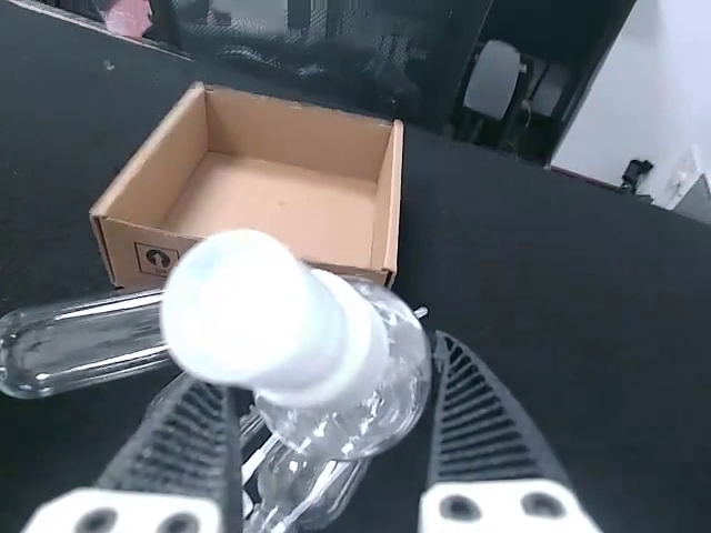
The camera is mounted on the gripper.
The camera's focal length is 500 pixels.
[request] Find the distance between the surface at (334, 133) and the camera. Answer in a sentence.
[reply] Looking through the camera, the surface at (334, 133) is about 0.376 metres away.
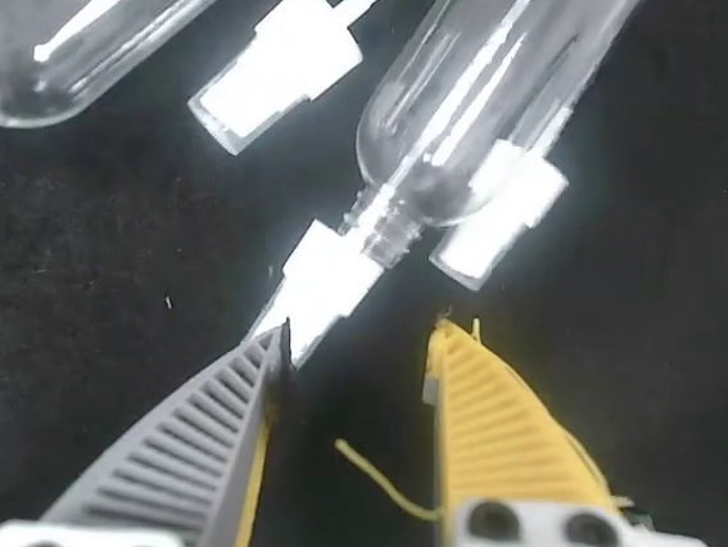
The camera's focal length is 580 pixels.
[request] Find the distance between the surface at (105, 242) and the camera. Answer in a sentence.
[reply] Looking through the camera, the surface at (105, 242) is about 0.165 metres away.
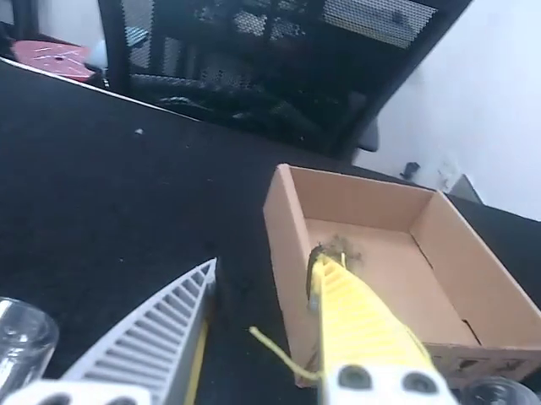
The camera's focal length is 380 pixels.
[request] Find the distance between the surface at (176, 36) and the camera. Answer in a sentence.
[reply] Looking through the camera, the surface at (176, 36) is about 0.607 metres away.
